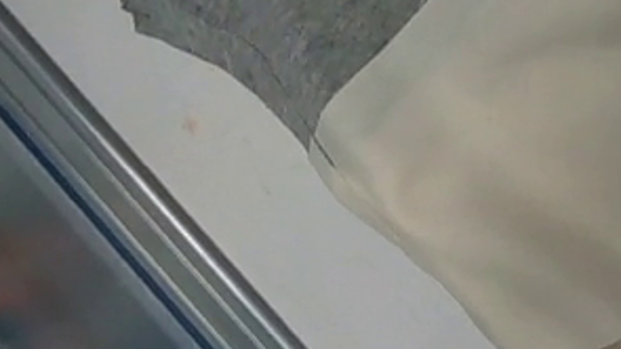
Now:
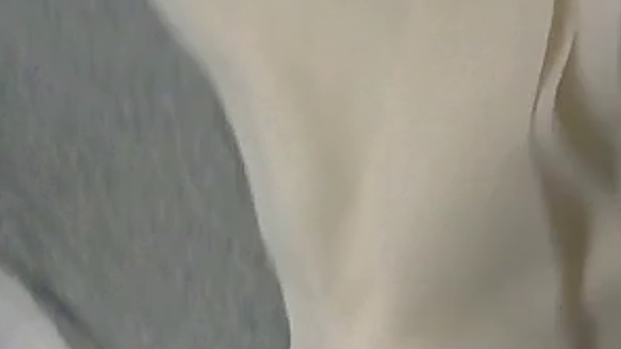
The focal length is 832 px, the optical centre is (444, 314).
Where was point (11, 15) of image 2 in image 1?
out of view
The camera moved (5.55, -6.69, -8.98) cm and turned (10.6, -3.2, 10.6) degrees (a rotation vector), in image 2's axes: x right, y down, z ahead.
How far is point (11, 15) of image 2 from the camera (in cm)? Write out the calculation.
Match in image 1: out of view, so can't triangulate
Depth ≈ 19.5 cm
